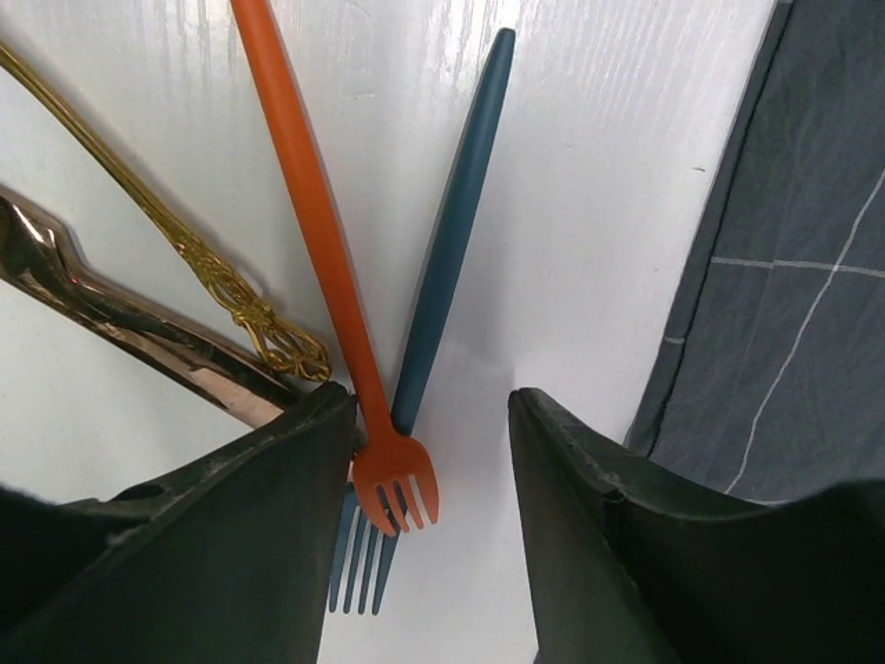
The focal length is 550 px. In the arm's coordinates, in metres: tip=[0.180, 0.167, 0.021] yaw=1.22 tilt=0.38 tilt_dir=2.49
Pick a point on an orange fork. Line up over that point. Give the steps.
Orange fork: at (392, 457)
Spot straight below the gripper: (427, 382)
Offset right in the image ≈ -0.011 m
Offset up in the image ≈ -0.021 m
Image right, in the arm's axes = (cos(yaw), sin(yaw)) = (cos(1.22), sin(1.22)) = (0.344, 0.939)
Image up, in the arm's axes = (-sin(yaw), cos(yaw)) = (-0.939, 0.344)
Move = offset right * image right + offset up * image up = -0.011 * (0.344, 0.939) + (-0.021) * (-0.939, 0.344) = (0.016, -0.018) m
New position = tip + move = (0.180, 0.167) + (0.016, -0.018) = (0.196, 0.149) m
Distance to move = sqrt(0.016^2 + (-0.018)^2) = 0.024 m
Lined up before moving (within 0.02 m)? 0.024 >= 0.02, so no
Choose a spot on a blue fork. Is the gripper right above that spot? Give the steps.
Blue fork: at (459, 206)
Spot straight below the gripper: (427, 382)
Offset right in the image ≈ 0.008 m
Offset up in the image ≈ 0.050 m
Image right, in the arm's axes = (cos(yaw), sin(yaw)) = (cos(1.22), sin(1.22)) = (0.344, 0.939)
Image up, in the arm's axes = (-sin(yaw), cos(yaw)) = (-0.939, 0.344)
Move = offset right * image right + offset up * image up = 0.008 * (0.344, 0.939) + 0.050 * (-0.939, 0.344) = (-0.044, 0.025) m
New position = tip + move = (0.180, 0.167) + (-0.044, 0.025) = (0.136, 0.192) m
Distance to move = sqrt((-0.044)^2 + 0.025^2) = 0.051 m
Lined up (within 0.02 m)? 0.051 >= 0.02, so no
